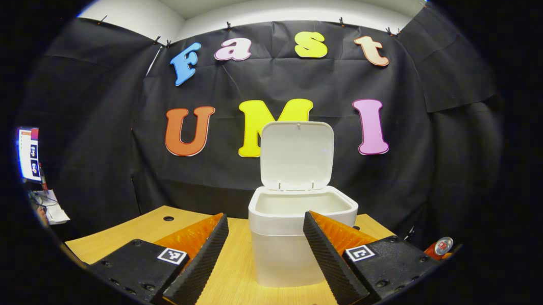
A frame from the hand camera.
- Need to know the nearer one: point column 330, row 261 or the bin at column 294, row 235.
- Point column 330, row 261 sits closer.
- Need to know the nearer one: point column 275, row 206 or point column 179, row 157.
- Point column 275, row 206 sits closer.
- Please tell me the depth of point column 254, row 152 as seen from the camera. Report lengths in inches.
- Roughly 27.2 inches from the viewpoint.
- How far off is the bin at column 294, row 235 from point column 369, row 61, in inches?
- About 34.7 inches, straight-line.
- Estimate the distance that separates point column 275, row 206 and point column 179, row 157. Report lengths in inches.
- Around 22.5 inches.
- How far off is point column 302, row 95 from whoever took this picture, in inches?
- Close to 27.3 inches.
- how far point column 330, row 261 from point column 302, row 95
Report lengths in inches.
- roughly 28.8 inches
